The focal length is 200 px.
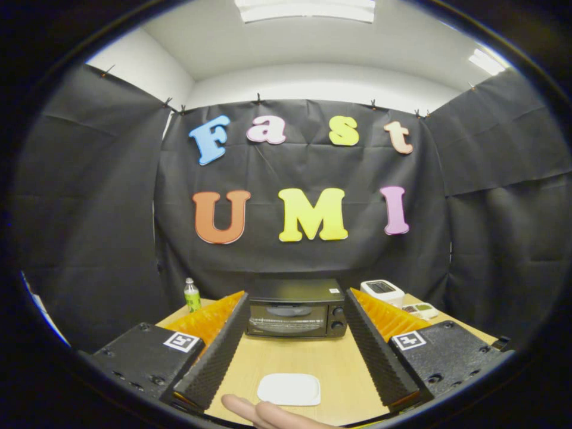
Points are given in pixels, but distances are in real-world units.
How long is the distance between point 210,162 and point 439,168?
1474mm

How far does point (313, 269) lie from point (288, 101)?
1.235m

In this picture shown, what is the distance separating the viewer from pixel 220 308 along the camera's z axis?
0.109 meters

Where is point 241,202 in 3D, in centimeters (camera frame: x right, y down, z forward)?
(-24.3, -7.7, 103.3)

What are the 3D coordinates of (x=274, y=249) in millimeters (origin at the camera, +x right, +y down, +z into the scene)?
(-57, 200, 966)

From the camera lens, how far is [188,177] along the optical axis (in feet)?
3.472

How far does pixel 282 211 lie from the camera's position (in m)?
1.026

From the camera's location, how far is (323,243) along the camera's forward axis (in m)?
0.965

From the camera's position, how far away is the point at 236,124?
1.124 metres

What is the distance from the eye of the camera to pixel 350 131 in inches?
43.30

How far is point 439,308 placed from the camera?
809 millimetres

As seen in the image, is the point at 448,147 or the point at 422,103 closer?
the point at 448,147

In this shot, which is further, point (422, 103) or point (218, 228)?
point (422, 103)

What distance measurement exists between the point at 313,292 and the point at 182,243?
78.0 centimetres

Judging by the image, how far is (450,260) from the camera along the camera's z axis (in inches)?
33.49

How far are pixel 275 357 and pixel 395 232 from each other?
35.62 inches
